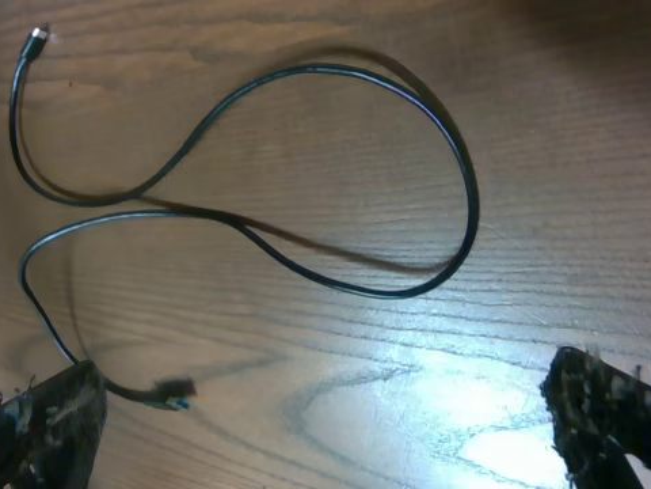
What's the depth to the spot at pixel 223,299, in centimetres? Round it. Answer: 29 centimetres.
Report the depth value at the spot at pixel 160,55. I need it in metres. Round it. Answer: 0.27 metres.
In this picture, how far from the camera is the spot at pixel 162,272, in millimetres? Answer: 304 millimetres.
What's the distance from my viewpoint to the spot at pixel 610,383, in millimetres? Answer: 77 millimetres.
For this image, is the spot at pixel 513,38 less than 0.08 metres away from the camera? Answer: Nope.
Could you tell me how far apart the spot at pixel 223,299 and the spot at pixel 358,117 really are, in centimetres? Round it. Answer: 14 centimetres.
